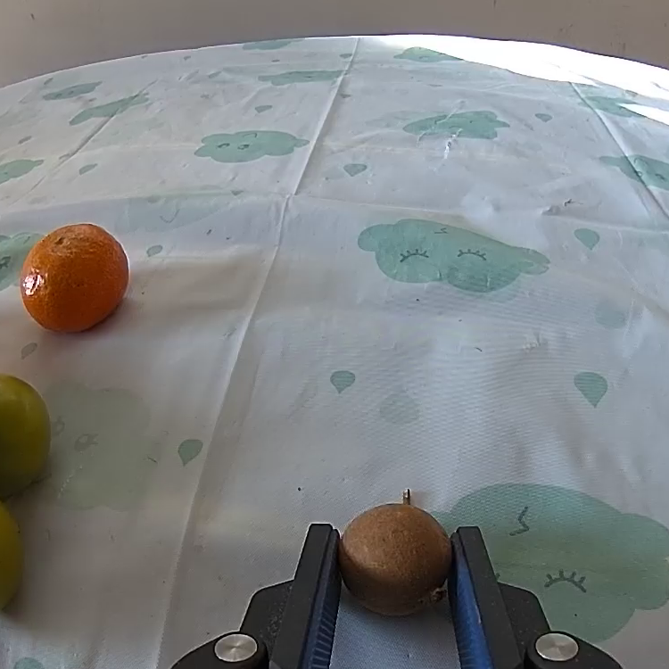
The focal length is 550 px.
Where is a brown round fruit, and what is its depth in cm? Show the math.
Position in the image: (396, 553)
Endpoints: (382, 505), (409, 613)
Size in the image = √((409 − 382)² + (613 − 505)²) = 111 px
True size ≈ 2.3 cm
Depth = focal length × true size / size in the image = 550 × 2.3 / 111 = 11.4 cm
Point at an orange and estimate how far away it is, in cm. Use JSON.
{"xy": [74, 271], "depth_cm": 15.9}
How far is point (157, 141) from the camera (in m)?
0.28
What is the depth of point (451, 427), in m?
0.15
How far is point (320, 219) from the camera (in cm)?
21.7
